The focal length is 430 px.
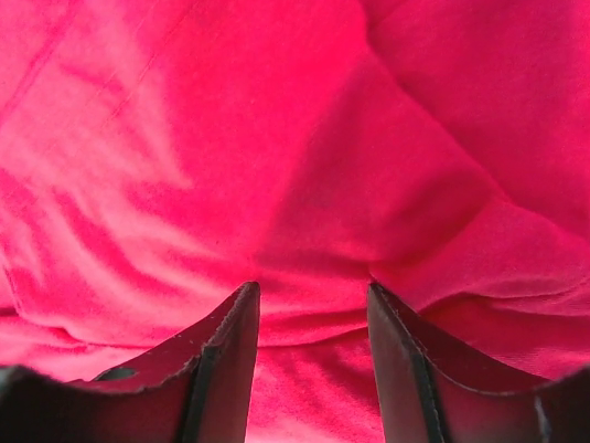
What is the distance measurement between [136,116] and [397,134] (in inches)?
3.23

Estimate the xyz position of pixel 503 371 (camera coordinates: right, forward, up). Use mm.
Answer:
(36, 72, -26)

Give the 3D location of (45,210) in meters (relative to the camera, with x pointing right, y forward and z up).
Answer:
(-0.095, 0.169, 0.004)

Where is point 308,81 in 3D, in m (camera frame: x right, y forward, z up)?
(0.004, 0.123, 0.039)

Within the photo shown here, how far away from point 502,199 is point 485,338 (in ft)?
0.154

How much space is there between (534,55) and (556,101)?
13 mm

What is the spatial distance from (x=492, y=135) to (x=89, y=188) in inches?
5.32

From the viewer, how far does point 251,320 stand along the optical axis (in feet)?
0.443

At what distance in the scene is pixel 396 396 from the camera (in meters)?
0.099

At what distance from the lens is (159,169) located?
0.145m

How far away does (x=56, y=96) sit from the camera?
147mm

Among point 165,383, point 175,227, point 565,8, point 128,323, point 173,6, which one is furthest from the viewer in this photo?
point 128,323

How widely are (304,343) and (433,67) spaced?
105mm

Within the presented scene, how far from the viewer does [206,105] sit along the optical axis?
0.438ft

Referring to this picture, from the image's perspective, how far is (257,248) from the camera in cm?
14.4

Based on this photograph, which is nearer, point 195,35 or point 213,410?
point 213,410

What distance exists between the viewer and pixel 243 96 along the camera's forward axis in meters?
0.130

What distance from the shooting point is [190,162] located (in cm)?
14.1

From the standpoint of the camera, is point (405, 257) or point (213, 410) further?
point (405, 257)

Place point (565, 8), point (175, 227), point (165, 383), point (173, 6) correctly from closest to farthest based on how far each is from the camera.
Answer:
point (165, 383) < point (565, 8) < point (173, 6) < point (175, 227)

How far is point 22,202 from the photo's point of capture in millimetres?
171

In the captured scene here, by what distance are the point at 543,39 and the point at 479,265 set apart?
6.2 centimetres
